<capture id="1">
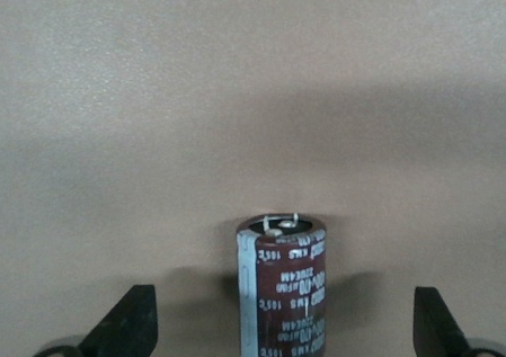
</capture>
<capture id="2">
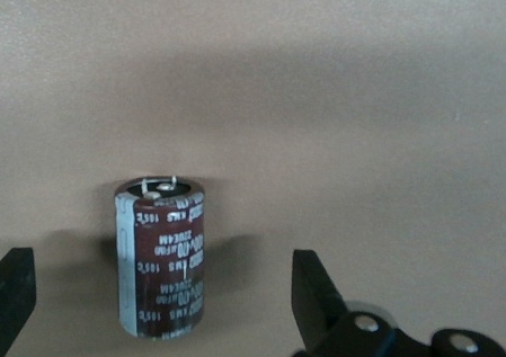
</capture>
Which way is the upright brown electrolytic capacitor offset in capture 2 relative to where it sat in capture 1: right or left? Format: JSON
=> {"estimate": "left"}
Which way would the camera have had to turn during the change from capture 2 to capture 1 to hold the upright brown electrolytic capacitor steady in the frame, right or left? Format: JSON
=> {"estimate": "right"}
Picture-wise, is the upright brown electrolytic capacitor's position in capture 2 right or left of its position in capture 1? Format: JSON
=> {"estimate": "left"}
